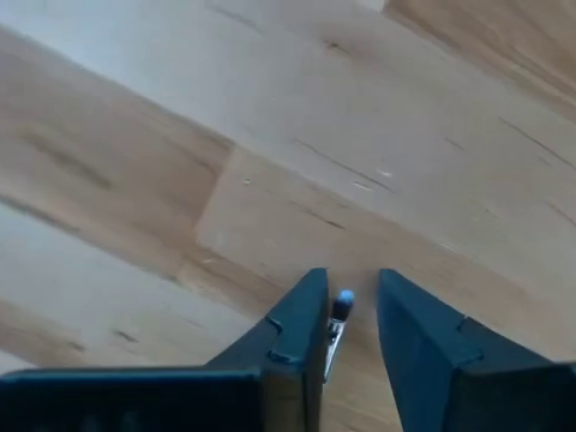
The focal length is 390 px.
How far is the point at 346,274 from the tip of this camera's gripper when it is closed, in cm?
2.2

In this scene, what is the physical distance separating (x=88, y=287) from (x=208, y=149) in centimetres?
4.2

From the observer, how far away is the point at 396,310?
0.268 ft

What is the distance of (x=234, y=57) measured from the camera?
0.253 feet

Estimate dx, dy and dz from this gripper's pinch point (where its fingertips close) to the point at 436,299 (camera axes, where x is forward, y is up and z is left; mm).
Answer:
(-27, 1, -12)

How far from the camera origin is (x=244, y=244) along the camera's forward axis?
0.087 m

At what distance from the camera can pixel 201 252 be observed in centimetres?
8.8

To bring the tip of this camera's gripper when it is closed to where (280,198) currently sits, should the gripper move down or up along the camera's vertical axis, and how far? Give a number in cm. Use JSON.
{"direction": "up", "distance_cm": 2.3}

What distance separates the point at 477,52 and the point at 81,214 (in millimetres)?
88

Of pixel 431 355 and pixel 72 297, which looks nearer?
pixel 431 355

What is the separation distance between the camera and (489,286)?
8.7 cm

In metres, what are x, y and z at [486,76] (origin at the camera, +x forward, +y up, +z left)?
(0.076, 0.028, -0.040)

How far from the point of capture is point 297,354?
2.39 inches

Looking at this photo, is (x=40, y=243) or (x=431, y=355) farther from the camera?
(x=40, y=243)

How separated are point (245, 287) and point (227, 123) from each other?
36 millimetres

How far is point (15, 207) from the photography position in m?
0.087

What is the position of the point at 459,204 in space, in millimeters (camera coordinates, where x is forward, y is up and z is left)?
(83, 2, -37)

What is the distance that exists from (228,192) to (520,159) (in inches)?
2.46

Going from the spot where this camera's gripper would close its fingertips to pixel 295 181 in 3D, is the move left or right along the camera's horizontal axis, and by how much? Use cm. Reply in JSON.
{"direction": "left", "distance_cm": 1.8}

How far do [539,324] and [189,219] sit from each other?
8.6 centimetres

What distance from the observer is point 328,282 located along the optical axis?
8.8 centimetres

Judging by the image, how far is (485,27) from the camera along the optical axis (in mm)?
73

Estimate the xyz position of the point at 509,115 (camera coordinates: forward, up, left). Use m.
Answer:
(0.077, 0.021, -0.046)
